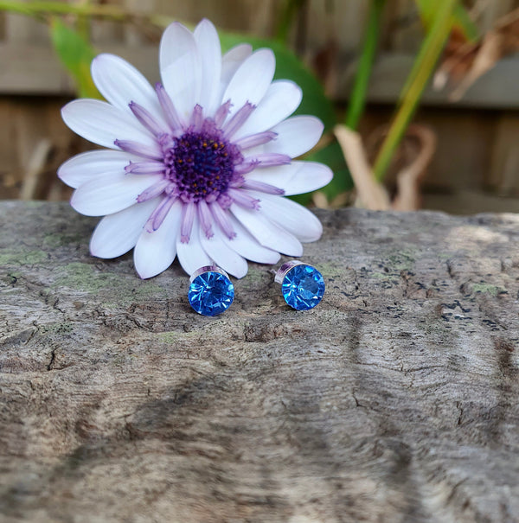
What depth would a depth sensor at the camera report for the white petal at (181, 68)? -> 0.159 m
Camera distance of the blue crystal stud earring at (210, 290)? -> 0.147 m
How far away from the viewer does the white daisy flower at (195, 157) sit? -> 0.160 m
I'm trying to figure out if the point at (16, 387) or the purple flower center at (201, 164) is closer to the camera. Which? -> The point at (16, 387)
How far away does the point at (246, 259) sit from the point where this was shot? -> 0.167 m
